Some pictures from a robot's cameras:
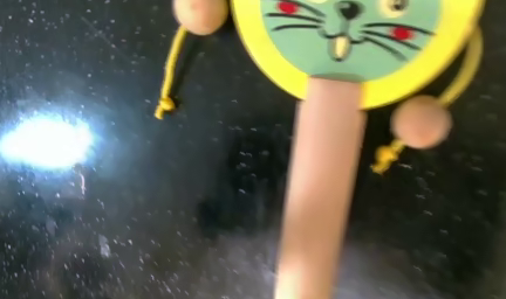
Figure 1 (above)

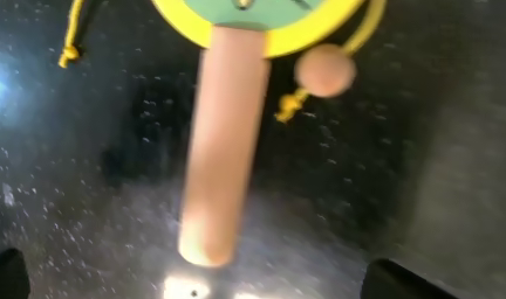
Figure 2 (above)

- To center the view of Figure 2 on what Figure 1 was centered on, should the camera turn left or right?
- left
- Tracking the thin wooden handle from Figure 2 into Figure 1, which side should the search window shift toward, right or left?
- right
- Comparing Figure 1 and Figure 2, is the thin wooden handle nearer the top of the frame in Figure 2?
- yes
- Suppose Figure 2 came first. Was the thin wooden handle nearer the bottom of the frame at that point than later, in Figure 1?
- no
